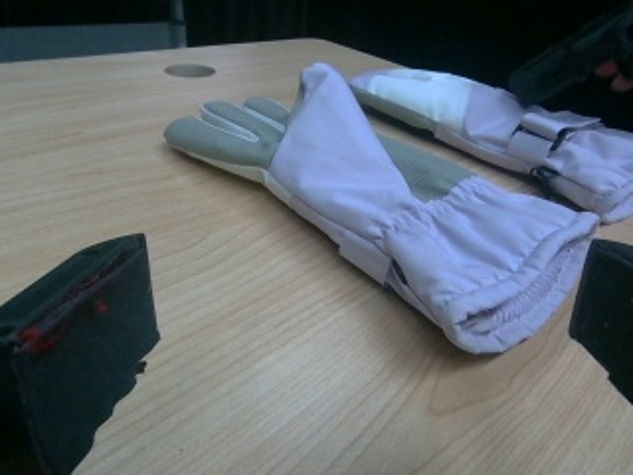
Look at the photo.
Can you estimate how far the spot at pixel (527, 313) is from the spot at pixel (6, 121)?
A. 21 centimeters
B. 35 centimeters
Answer: B. 35 centimeters
how far away is the spot at pixel (6, 121) from the camera in this shot
A. 60 centimeters
B. 239 centimeters
C. 30 centimeters
D. 120 centimeters
Answer: C. 30 centimeters
How far off is the spot at pixel (527, 313) from whoever took this picture?
A. 17 centimeters
B. 11 centimeters
Answer: A. 17 centimeters
The spot at pixel (570, 272) is how far from the camera?
A. 10 centimeters
B. 19 centimeters
C. 3 centimeters
D. 5 centimeters
Answer: B. 19 centimeters
Roughly how far is the spot at pixel (376, 74) from the spot at pixel (570, 272) in the actual scene?
A. 23 centimeters
B. 13 centimeters
Answer: A. 23 centimeters
Which one is farther, camera-wise: the spot at pixel (72, 303) or the spot at pixel (361, 54)?
A. the spot at pixel (361, 54)
B. the spot at pixel (72, 303)
Answer: A. the spot at pixel (361, 54)
Check whether the distance from the camera to the spot at pixel (376, 74) exceeds 20 centimeters.
A. No
B. Yes
Answer: B. Yes
How far into the scene is the spot at pixel (622, 426), counting from the camera?
A. 70 centimeters
B. 15 centimeters
C. 7 centimeters
D. 32 centimeters
Answer: B. 15 centimeters
